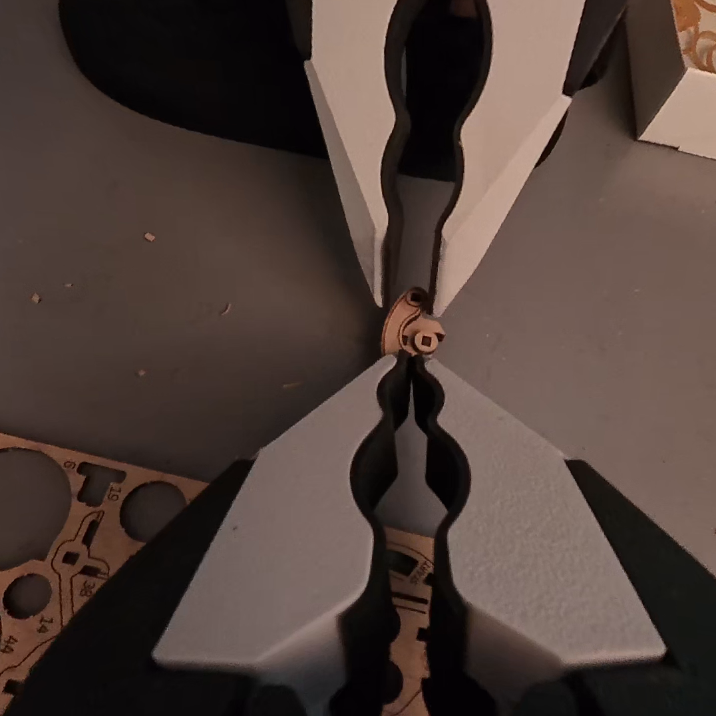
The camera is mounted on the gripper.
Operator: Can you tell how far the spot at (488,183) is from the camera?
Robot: Approx. 5.4 in.
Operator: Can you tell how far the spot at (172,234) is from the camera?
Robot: Approx. 7.3 in.
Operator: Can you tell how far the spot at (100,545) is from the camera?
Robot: Approx. 5.6 in.
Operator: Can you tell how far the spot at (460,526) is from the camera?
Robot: Approx. 3.1 in.
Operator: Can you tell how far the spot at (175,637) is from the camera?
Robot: Approx. 2.6 in.
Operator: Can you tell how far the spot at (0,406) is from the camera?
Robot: Approx. 6.2 in.
